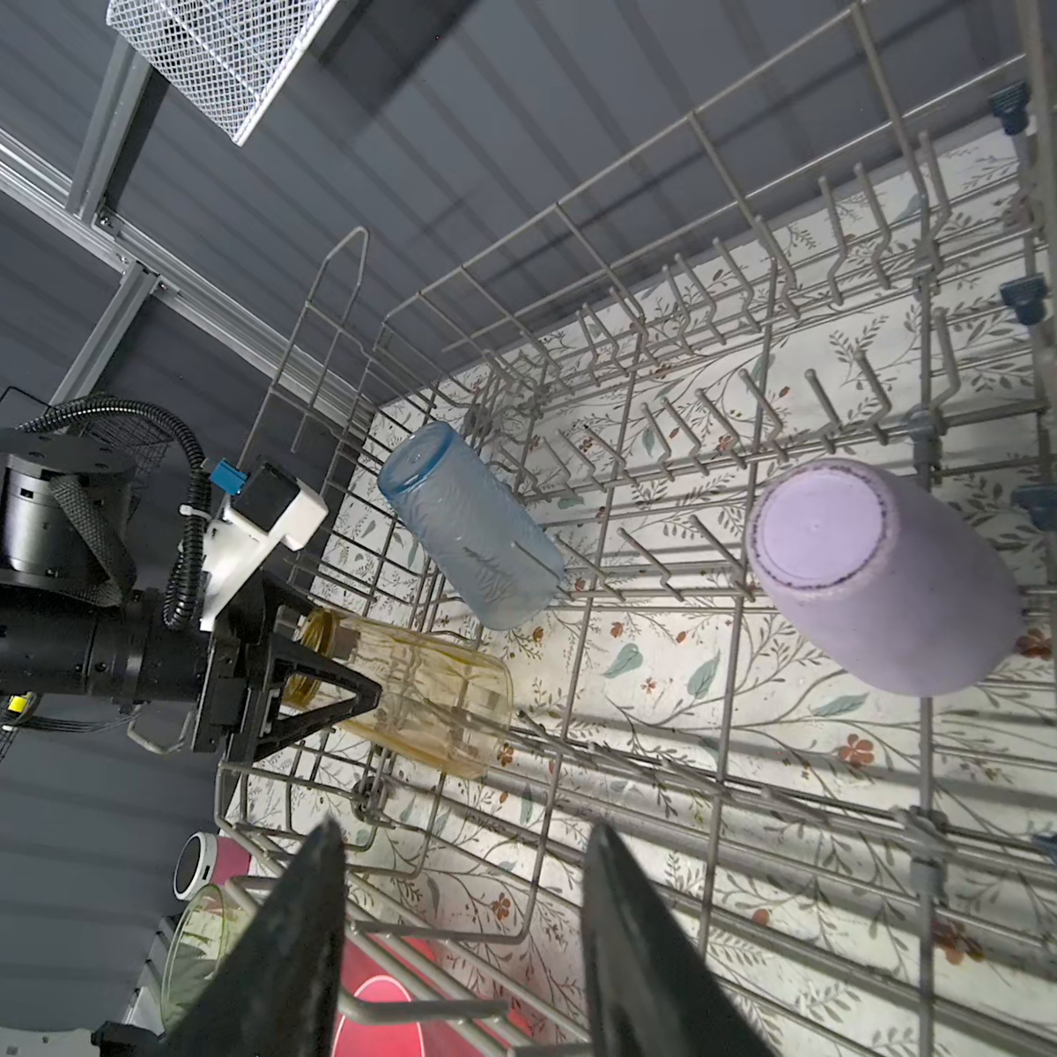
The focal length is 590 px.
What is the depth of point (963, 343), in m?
0.35
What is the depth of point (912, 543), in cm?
19.6
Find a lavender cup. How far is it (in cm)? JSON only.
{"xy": [883, 578], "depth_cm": 19.7}
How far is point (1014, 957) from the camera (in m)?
0.24
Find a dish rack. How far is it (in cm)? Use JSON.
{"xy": [625, 398], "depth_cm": 54.6}
